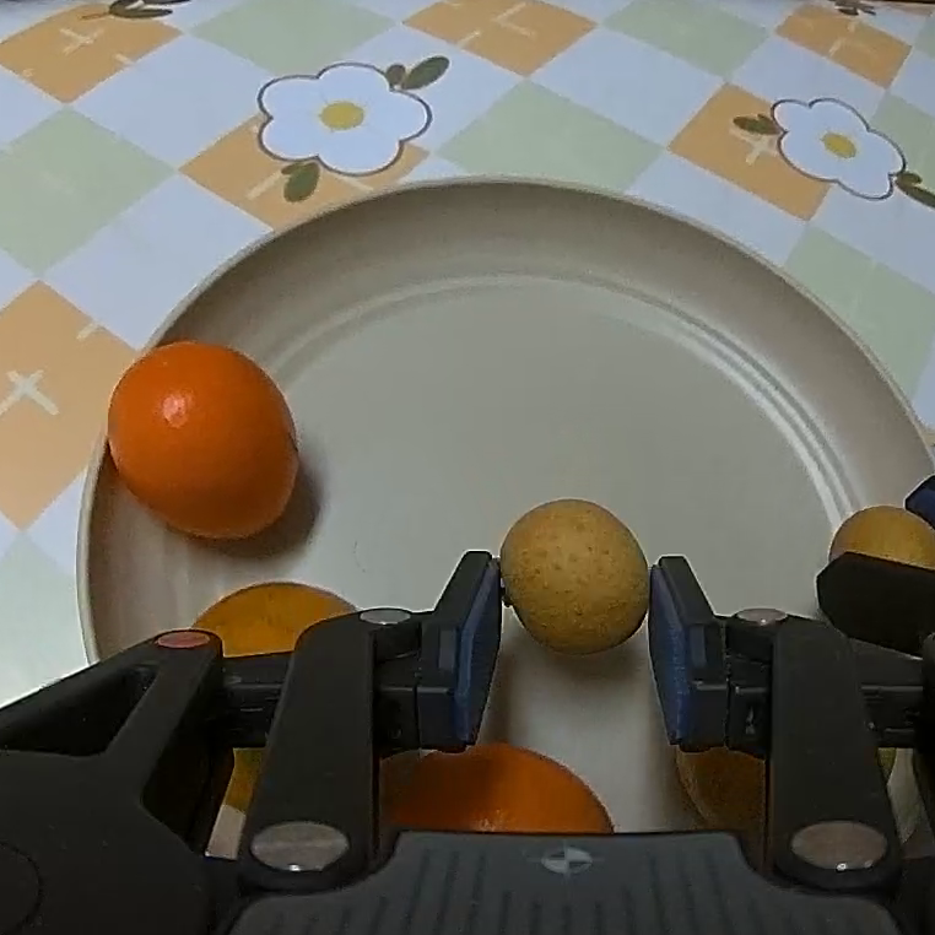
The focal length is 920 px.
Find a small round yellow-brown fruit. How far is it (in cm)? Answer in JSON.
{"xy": [571, 571], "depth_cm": 15.0}
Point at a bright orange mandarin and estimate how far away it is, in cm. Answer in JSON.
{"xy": [203, 437], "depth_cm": 16.5}
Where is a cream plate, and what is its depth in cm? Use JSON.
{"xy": [562, 264], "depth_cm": 24.4}
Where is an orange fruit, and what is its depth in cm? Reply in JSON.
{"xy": [497, 788], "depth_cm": 14.4}
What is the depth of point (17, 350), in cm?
20.9
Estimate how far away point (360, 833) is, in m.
0.064
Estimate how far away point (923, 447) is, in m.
0.218
